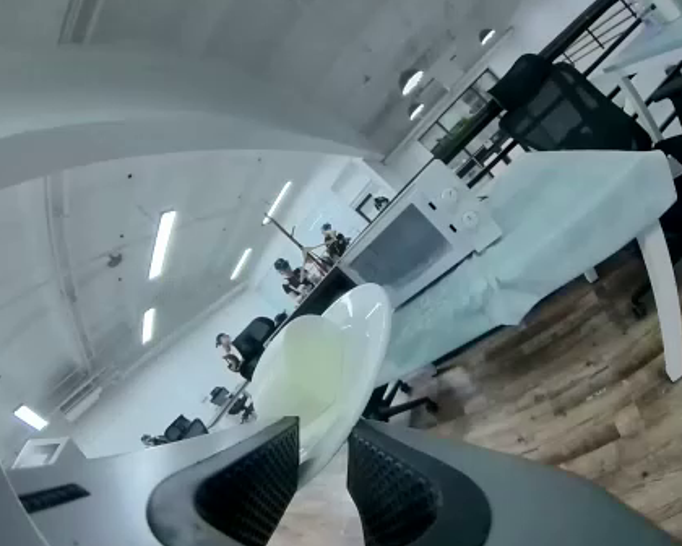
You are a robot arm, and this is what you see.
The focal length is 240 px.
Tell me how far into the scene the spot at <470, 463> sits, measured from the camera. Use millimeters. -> Somewhere near 57 millimeters.
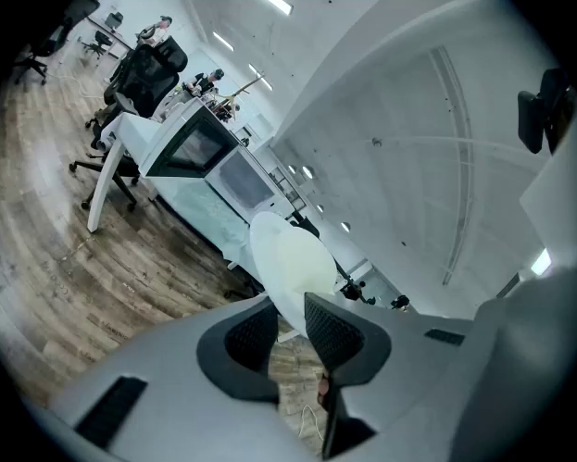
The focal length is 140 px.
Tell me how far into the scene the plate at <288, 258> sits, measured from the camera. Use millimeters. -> Somewhere near 132 millimeters.
